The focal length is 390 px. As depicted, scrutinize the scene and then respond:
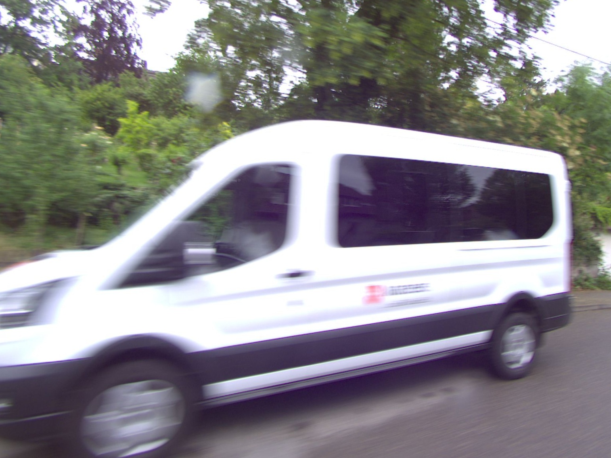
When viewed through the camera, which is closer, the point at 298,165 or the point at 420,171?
the point at 298,165

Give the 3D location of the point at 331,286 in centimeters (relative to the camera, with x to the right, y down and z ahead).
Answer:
(21, 44, 310)

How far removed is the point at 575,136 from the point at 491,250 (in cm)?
840

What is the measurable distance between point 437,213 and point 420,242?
0.40m

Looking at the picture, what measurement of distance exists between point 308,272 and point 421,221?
1253 millimetres

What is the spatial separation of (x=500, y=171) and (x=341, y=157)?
6.60 feet

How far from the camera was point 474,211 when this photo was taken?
3.86 meters

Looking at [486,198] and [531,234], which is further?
[531,234]

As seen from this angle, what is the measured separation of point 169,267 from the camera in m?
2.45

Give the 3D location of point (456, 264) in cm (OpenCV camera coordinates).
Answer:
(144, 32, 368)

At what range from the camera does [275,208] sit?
121 inches

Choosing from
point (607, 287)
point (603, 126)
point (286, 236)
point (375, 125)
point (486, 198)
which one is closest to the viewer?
point (286, 236)

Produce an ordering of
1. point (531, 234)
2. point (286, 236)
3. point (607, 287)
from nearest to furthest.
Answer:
point (286, 236), point (531, 234), point (607, 287)

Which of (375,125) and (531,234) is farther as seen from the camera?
(531,234)

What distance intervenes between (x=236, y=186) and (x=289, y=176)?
0.42m

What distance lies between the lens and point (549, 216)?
4472 mm

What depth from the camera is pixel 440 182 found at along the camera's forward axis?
11.7 feet

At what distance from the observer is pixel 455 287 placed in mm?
3700

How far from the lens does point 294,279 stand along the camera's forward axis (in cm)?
292

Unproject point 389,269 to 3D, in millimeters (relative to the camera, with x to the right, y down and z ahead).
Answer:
(725, 335, 3323)

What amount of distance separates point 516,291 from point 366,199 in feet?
7.01

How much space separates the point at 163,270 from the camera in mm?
2477

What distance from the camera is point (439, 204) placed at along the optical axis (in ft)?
11.7
